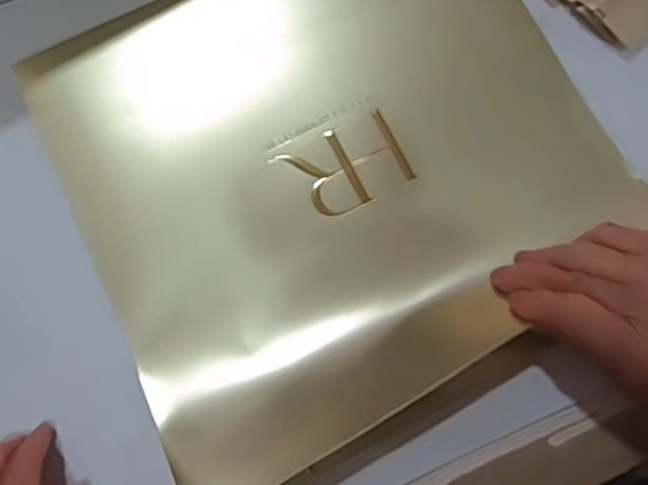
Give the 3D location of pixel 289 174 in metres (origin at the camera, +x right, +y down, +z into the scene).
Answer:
(-0.020, -0.041, 0.372)

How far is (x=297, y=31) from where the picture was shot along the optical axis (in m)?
0.389

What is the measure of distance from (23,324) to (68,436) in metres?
0.084

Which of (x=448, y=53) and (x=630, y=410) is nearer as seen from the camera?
(x=630, y=410)

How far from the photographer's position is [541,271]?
12.80 inches

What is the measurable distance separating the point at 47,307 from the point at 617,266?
0.376 m

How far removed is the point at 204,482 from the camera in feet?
1.053

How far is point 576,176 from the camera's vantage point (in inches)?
14.45

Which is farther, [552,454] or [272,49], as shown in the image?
[272,49]

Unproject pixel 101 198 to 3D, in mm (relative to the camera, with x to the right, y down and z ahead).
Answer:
(-127, -26, 363)

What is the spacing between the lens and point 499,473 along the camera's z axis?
1.125 feet

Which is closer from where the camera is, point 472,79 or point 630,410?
point 630,410

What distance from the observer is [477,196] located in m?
0.373

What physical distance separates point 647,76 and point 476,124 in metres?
0.303

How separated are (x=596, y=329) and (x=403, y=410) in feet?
0.366

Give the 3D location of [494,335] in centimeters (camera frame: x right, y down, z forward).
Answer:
(9.3, 5.0, 34.9)

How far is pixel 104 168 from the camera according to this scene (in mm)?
365

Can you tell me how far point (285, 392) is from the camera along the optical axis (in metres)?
0.342

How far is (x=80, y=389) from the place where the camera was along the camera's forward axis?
468 mm

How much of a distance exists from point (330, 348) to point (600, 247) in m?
0.149

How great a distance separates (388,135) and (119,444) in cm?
29.5
